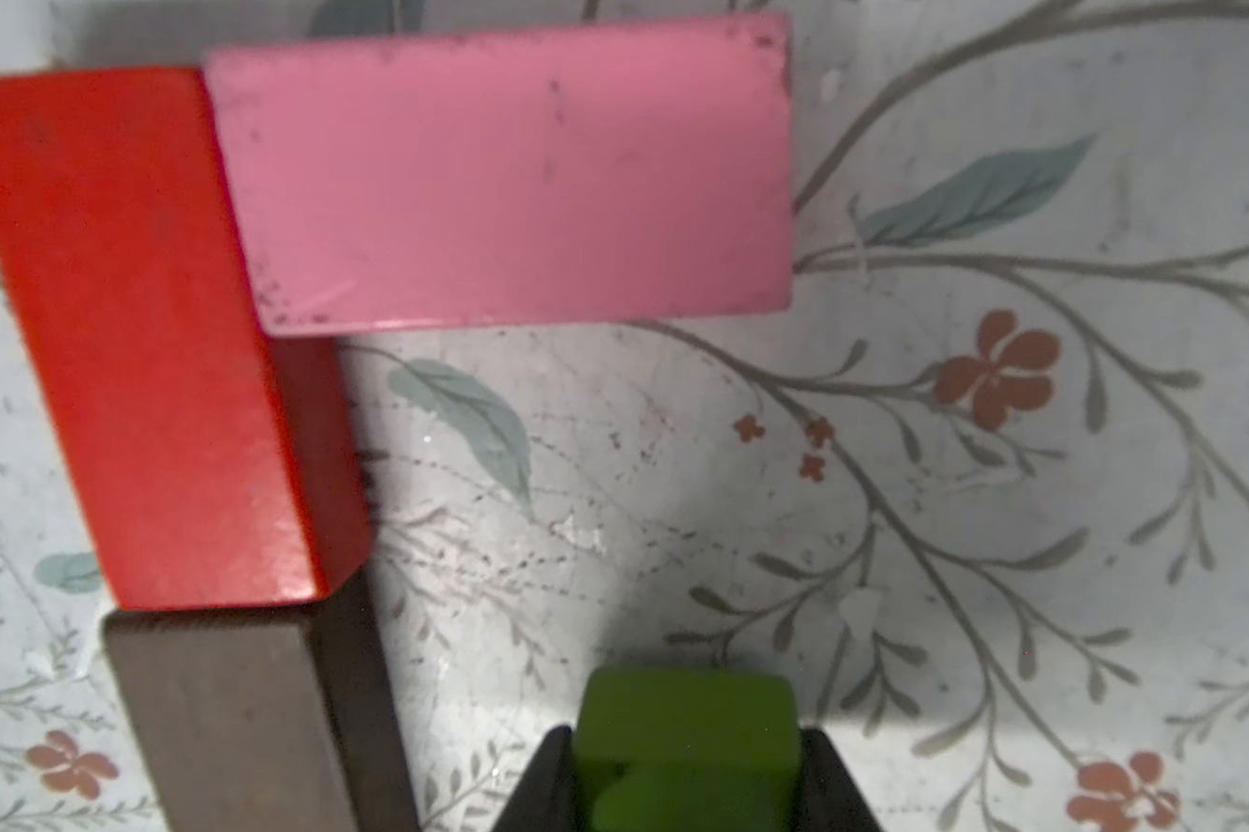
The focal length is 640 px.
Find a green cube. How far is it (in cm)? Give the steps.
Position in the image: (686, 737)
Edges: (581, 786), (793, 799)
Apparent size = √((793 − 581)² + (799 − 786)²) = 212 px
True size ≈ 2.7 cm
Depth = focal length × true size / apparent size = 640 × 2.7 / 212 = 8.2 cm
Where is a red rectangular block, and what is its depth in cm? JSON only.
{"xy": [202, 420], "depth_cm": 7.7}
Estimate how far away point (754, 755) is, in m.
0.079
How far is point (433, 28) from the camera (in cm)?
7.8
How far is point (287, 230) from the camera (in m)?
0.070
